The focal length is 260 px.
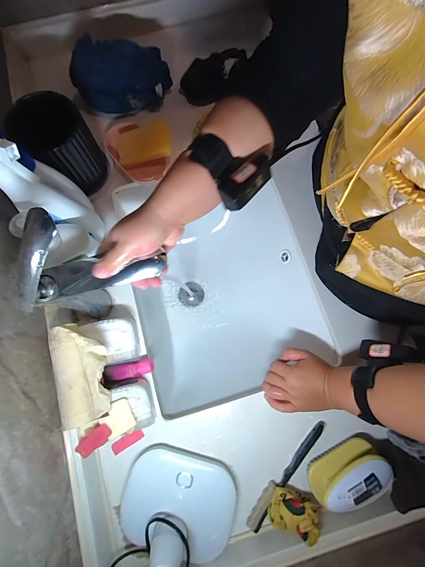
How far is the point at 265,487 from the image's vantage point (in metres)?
0.412

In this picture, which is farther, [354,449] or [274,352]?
[274,352]

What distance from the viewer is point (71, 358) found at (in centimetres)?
38.8

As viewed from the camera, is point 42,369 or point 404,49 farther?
point 42,369

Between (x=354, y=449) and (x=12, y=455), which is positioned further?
(x=354, y=449)

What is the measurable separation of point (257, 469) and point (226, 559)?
11.7 cm

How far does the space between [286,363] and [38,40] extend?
0.844 metres

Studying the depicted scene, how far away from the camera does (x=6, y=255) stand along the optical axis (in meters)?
0.376

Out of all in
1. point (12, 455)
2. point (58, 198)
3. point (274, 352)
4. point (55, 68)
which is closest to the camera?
point (12, 455)

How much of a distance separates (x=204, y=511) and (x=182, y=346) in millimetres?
290

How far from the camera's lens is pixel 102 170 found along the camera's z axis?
51.9cm

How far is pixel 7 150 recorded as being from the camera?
24.9 centimetres

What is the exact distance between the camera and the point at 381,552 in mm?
341

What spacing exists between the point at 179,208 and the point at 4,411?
30.9cm

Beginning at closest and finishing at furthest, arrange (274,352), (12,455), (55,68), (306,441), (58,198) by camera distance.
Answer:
(12,455), (58,198), (306,441), (274,352), (55,68)

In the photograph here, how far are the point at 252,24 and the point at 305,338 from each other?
0.741 metres

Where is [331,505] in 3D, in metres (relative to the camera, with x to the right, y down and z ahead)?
(0.159, 0.295, 0.351)

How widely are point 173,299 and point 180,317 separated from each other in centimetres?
4.6

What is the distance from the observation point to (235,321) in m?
0.607

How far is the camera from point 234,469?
42.1 centimetres

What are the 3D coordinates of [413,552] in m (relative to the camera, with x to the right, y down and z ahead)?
(0.248, 0.333, 0.325)

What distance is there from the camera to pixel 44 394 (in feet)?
1.227

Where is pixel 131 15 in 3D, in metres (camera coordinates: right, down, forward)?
(-0.181, -0.597, 0.585)
